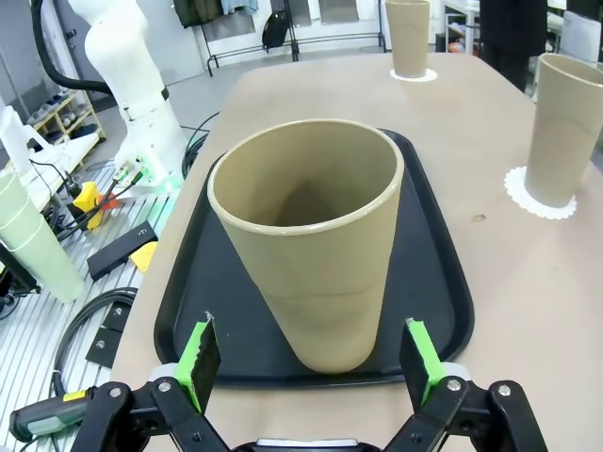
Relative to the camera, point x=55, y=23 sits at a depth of 2.97m.
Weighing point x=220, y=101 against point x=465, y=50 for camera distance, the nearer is point x=465, y=50.
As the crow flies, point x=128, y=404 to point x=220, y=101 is 3.21m.
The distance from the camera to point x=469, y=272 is 0.28m.
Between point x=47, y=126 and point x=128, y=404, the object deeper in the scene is point x=47, y=126.
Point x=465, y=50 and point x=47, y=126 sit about 3.70m from each other.
